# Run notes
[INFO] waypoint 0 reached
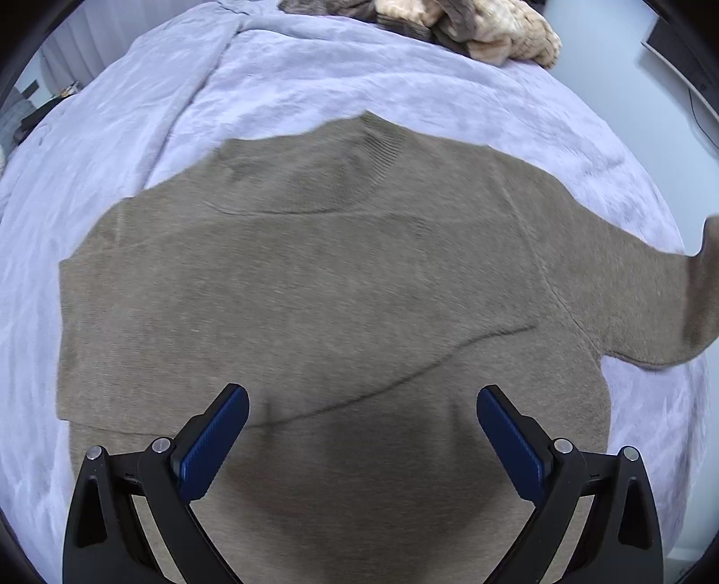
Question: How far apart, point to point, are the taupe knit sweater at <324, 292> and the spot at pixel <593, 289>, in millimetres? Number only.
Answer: 221

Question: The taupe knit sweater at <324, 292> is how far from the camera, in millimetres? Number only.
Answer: 170

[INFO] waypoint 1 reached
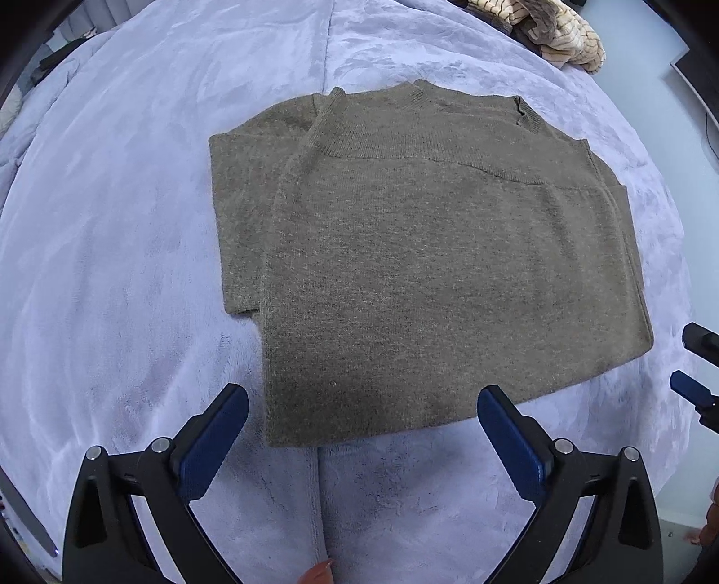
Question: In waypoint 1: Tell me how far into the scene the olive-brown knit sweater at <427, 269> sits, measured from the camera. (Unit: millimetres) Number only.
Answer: 178

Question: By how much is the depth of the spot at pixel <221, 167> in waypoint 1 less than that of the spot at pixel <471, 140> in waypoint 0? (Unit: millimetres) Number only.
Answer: 37

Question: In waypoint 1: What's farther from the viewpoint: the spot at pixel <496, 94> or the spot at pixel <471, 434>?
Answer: spot at pixel <496, 94>

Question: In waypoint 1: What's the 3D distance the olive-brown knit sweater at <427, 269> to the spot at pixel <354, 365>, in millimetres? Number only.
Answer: 78

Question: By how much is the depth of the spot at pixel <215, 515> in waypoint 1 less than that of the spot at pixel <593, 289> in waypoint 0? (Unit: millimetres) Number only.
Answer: 44

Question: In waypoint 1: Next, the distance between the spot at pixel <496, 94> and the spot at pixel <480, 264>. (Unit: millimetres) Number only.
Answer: 227

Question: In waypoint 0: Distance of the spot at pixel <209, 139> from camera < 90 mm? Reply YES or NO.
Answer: NO.

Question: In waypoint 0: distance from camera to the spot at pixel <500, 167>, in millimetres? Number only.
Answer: 201

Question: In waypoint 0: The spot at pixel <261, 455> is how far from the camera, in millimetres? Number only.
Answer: 138

